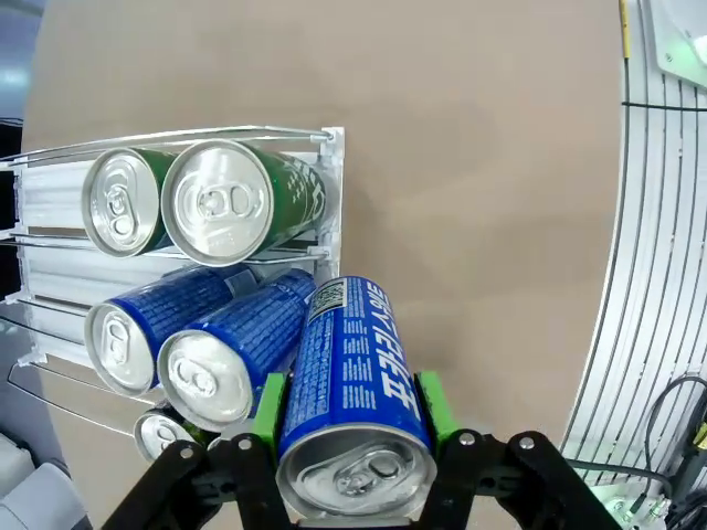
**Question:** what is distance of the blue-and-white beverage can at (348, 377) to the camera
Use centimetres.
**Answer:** 12.0

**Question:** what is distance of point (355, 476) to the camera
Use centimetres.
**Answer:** 10.3

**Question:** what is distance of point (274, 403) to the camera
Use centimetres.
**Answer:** 12.5

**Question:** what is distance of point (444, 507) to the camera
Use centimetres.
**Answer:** 7.7

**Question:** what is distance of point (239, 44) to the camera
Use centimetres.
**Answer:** 27.5

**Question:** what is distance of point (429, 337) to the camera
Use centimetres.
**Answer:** 30.3

